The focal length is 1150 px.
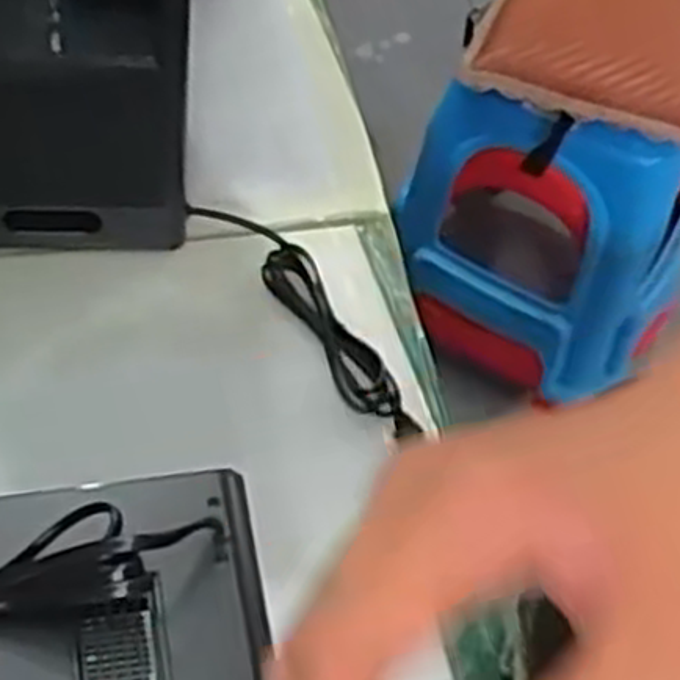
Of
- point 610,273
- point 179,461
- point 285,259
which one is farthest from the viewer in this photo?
point 610,273

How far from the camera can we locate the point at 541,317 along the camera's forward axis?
1.533m

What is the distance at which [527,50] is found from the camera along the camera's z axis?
1.297m

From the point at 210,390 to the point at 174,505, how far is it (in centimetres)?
26.4

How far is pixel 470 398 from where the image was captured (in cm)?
156.6

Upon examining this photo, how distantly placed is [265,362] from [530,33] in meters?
0.672

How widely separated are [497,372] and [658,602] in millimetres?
1352

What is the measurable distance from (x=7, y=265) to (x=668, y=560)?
0.672 meters

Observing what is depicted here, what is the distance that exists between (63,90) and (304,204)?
0.253 metres

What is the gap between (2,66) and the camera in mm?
686

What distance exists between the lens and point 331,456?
0.764m

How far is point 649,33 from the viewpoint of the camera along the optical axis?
131.5 centimetres

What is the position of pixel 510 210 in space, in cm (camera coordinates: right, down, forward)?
(26.2, -20.2, 180.8)

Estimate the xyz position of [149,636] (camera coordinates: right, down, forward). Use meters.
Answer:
(-0.081, 0.126, 0.499)

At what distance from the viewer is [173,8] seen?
66.8 centimetres

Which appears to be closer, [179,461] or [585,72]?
[179,461]

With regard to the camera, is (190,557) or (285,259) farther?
(285,259)

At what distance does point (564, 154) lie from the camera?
52.51 inches

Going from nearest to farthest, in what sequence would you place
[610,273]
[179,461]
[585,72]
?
[179,461] → [585,72] → [610,273]

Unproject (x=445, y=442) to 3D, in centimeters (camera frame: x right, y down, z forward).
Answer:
(2.2, 2.2, 25.4)

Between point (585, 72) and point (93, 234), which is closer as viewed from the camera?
point (93, 234)

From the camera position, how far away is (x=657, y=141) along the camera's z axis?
129.0 centimetres

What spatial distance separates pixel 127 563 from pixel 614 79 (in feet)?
3.209
